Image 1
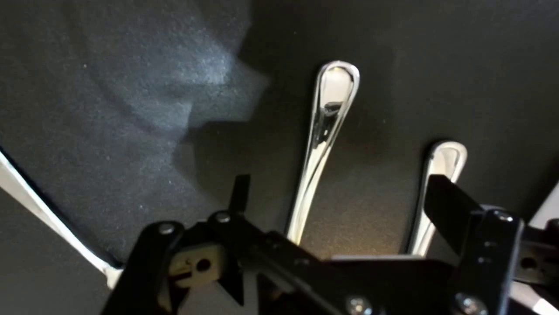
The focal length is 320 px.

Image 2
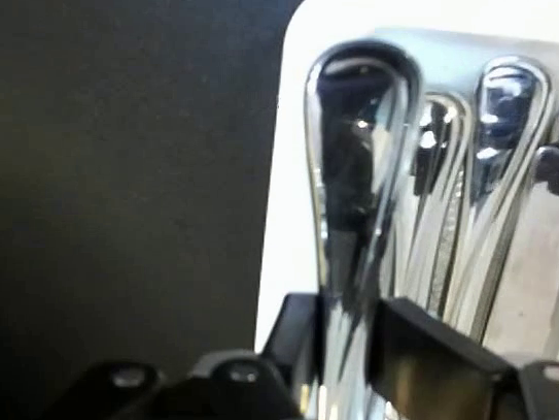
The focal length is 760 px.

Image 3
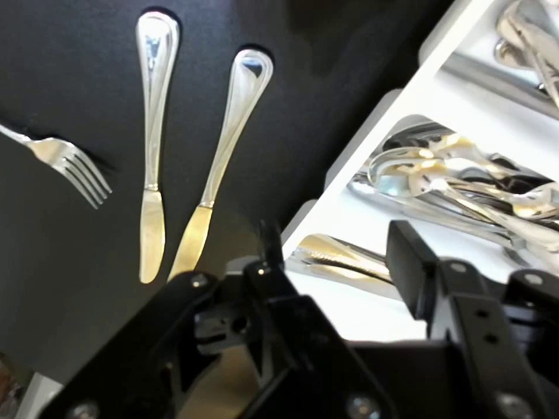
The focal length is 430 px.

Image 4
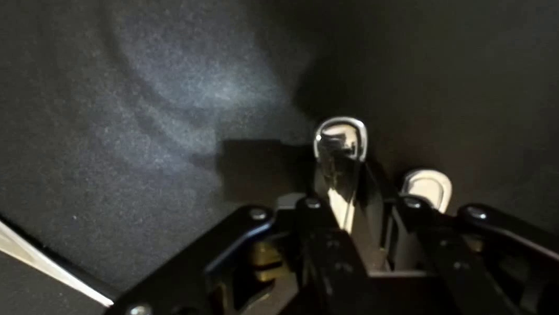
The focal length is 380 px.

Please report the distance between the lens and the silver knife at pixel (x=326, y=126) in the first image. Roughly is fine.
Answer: About 0.18 m
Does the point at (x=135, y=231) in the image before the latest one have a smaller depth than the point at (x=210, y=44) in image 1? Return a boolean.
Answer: False
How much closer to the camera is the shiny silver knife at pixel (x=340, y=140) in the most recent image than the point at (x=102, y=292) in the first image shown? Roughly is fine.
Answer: 0.03 m
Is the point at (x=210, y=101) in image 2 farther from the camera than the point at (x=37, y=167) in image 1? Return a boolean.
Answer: True
